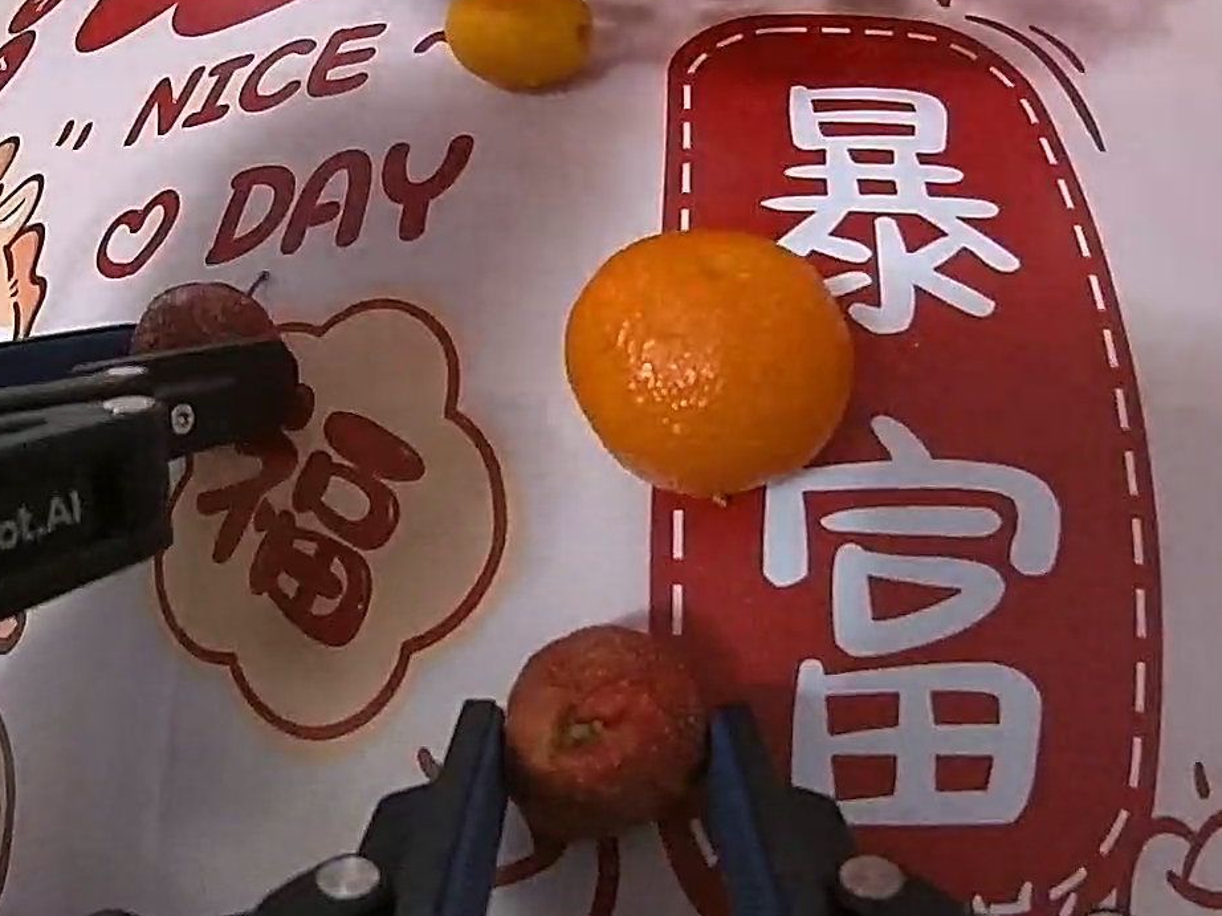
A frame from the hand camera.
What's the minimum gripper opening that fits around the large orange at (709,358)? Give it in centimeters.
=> 4.2 centimeters
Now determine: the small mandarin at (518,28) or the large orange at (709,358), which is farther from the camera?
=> the small mandarin
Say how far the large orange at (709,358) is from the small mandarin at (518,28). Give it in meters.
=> 0.106 meters
